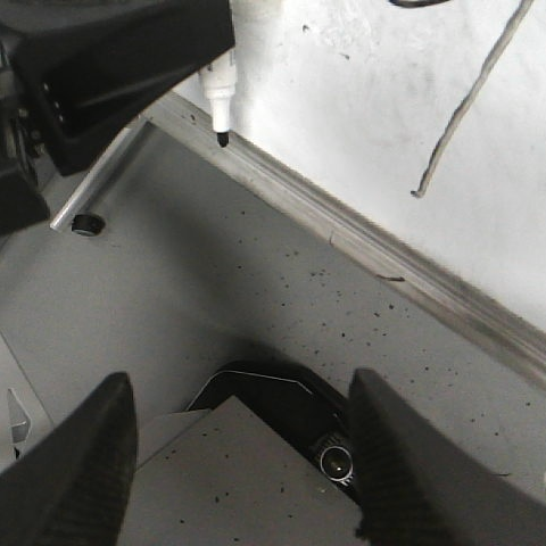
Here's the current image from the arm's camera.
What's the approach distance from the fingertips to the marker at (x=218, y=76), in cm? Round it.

About 12 cm, forward only.

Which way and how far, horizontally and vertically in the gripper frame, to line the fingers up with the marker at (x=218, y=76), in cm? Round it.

Shift 1 cm left and 6 cm up.

